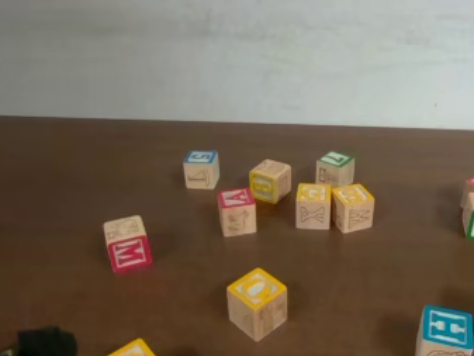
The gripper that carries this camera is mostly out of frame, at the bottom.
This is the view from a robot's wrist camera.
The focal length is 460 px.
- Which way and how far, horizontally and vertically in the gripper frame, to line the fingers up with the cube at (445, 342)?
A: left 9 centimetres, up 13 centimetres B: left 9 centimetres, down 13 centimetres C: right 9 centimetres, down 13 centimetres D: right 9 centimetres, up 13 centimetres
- C
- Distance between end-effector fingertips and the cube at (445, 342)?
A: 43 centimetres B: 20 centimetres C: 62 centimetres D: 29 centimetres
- B
